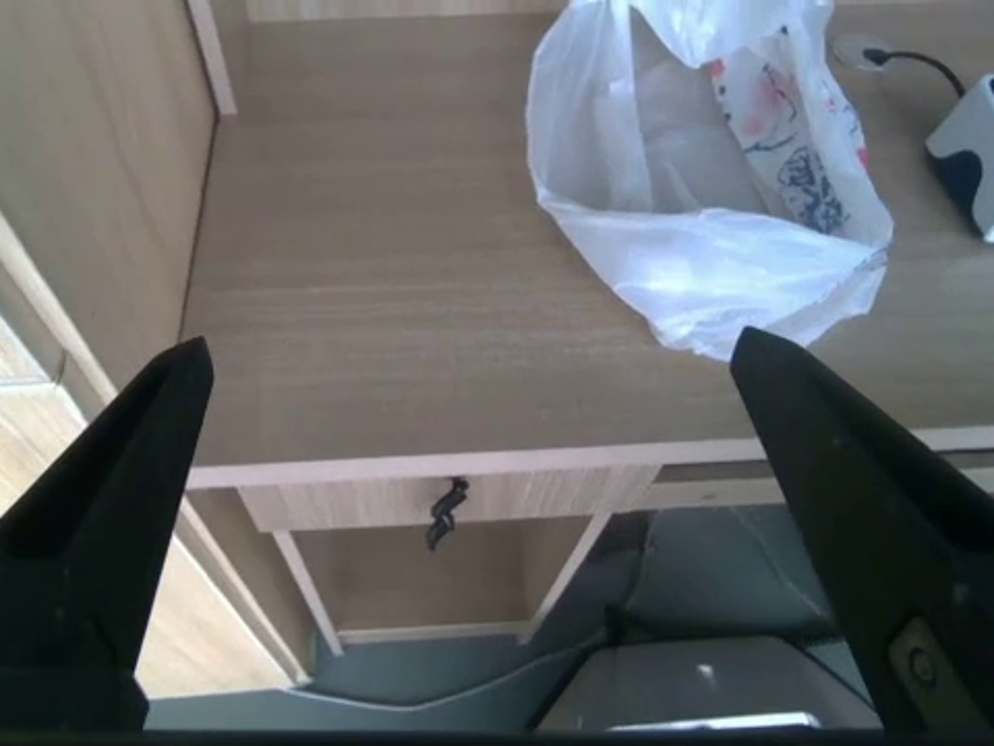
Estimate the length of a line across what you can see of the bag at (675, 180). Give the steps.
Actual span ≈ 21.3 cm
Opposite edges: (533, 180), (868, 180)
Span in the image = 868 - 533 = 335 px
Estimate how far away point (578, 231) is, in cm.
44.9
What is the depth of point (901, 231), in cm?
50.4
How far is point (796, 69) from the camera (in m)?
0.494
